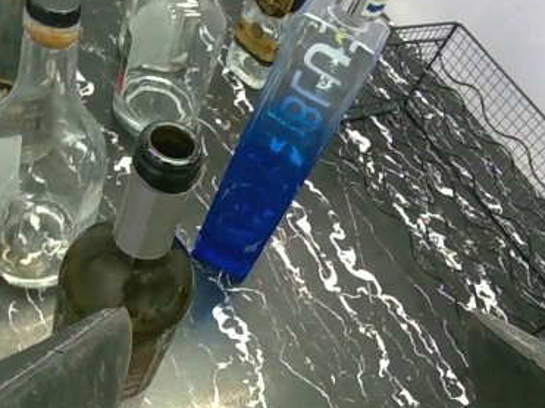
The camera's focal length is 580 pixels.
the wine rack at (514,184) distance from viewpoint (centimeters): 85
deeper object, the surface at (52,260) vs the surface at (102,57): surface at (102,57)
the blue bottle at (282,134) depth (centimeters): 43
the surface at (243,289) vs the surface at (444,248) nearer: surface at (243,289)
